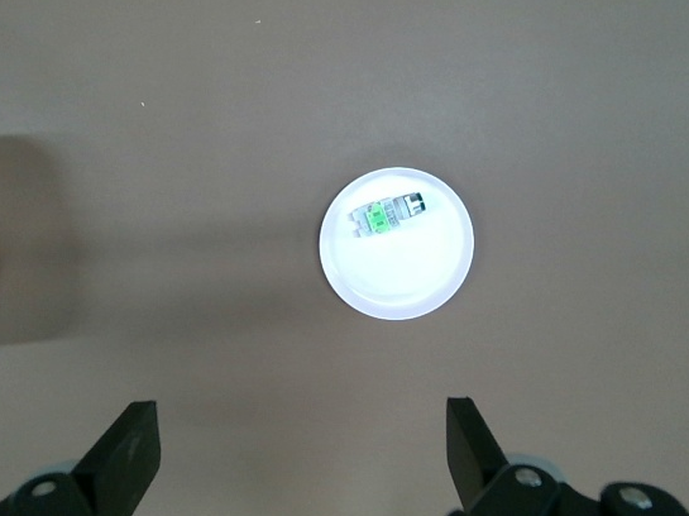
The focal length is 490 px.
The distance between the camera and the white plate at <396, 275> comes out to 60.6 cm.
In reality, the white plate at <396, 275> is 18.4 cm wide.
